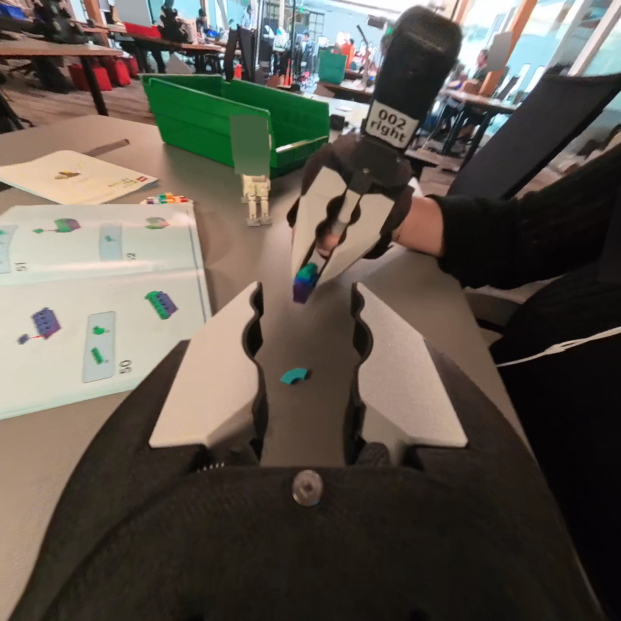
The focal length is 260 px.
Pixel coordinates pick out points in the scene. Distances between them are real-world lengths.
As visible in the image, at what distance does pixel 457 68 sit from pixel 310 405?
6.487 m

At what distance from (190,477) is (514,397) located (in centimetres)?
28.1

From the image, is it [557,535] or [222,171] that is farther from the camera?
[222,171]

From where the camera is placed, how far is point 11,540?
120mm

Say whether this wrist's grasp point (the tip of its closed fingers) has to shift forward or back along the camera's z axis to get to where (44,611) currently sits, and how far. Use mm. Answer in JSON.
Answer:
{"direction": "back", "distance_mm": 113}

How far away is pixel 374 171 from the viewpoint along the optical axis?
0.705 ft

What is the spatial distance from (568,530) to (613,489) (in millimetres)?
37

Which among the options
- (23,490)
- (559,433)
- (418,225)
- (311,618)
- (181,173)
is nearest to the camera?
(311,618)

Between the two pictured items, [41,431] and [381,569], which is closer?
[381,569]

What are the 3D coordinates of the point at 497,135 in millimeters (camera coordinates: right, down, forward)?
(649, -608, 905)

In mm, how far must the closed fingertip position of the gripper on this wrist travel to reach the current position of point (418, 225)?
228

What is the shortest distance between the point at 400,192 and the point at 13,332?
12.04 inches

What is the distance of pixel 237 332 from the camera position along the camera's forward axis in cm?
9.6

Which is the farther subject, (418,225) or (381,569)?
(418,225)

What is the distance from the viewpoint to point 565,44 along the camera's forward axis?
4153 millimetres

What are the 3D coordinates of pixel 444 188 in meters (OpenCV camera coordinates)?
(1.618, -1.481, 3.152)

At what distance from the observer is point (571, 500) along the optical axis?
17.0cm

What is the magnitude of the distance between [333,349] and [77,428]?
17.7cm

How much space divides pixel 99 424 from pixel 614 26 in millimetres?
7037

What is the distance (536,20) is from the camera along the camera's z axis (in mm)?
4270

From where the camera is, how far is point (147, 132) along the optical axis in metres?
0.559

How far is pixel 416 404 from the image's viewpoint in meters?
0.070

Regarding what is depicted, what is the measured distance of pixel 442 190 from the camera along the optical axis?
308.9cm

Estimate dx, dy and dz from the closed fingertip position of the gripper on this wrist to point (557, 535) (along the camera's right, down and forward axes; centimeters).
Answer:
(4.5, 5.6, -10.4)

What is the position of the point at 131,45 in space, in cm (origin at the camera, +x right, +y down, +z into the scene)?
(-257.4, -380.7, 374.6)

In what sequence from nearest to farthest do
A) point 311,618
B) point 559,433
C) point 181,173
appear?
point 311,618
point 559,433
point 181,173

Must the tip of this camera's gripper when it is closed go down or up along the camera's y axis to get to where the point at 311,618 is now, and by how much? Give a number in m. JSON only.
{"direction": "down", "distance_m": 0.058}
